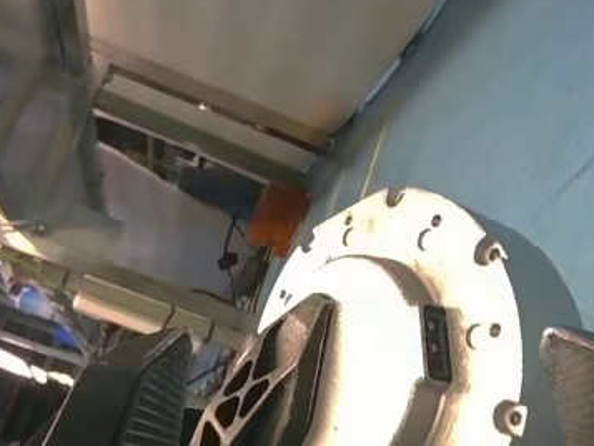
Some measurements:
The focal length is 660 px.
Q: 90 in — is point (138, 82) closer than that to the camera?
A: yes
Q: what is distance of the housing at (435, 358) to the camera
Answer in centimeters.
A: 10.7 cm
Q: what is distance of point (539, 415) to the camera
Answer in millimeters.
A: 99 mm
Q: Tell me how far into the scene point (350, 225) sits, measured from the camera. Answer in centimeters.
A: 15.1 cm
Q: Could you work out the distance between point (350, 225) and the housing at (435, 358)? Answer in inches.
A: 2.0 in
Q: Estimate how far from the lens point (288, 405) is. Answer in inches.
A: 5.2 in
